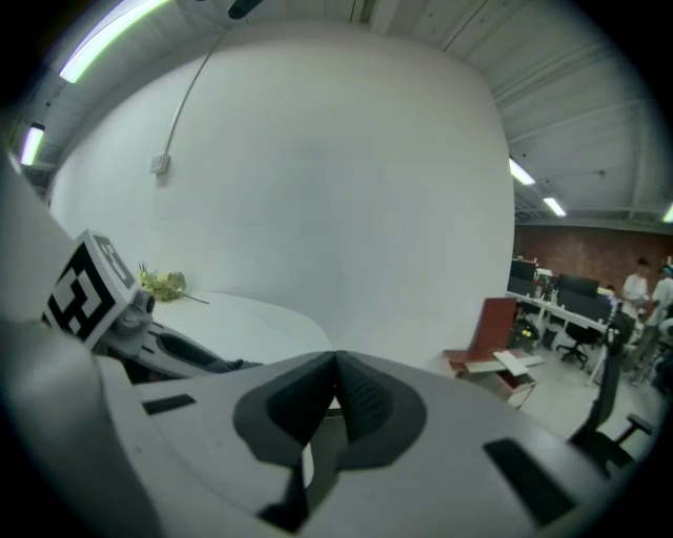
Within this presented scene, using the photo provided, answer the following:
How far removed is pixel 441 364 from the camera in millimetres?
741

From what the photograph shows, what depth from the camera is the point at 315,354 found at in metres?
0.102

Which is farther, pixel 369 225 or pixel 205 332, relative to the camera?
pixel 369 225

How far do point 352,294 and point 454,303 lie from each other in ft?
1.770

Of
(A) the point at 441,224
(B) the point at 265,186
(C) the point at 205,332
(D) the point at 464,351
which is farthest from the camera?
(D) the point at 464,351

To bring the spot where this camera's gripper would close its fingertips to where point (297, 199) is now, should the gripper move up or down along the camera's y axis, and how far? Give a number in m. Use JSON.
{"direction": "up", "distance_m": 0.314}

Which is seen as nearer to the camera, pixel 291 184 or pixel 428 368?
pixel 291 184

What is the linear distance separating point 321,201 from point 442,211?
523 millimetres

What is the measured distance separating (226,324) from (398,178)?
76.0 centimetres

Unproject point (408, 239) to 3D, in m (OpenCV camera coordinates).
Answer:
(0.288, -0.132, 0.603)

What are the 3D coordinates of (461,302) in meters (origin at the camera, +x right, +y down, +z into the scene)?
(0.638, 0.158, 0.688)

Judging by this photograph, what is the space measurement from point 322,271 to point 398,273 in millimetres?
305

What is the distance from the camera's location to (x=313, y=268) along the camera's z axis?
57.8 centimetres

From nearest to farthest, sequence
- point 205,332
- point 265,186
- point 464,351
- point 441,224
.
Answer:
point 205,332 → point 265,186 → point 441,224 → point 464,351

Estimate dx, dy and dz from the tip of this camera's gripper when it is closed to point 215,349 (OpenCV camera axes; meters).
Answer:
(-0.236, 0.102, 0.144)

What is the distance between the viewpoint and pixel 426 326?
2.233 feet

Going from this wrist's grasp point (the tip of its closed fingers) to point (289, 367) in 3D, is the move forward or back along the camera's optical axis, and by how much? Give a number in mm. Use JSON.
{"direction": "back", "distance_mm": 26}

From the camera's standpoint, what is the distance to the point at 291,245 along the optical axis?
1.823ft

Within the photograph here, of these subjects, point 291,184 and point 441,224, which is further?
point 441,224

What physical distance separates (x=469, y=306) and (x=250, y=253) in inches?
42.46

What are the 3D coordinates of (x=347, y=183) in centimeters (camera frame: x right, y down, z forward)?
(3.8, -32.7, 54.0)

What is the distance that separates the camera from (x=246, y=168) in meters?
0.487

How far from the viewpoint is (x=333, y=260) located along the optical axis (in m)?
0.581

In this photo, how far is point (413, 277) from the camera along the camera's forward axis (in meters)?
0.633

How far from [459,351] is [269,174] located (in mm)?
1284

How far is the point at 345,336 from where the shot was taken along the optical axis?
63.6 cm

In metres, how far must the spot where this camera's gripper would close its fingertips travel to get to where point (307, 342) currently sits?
0.241
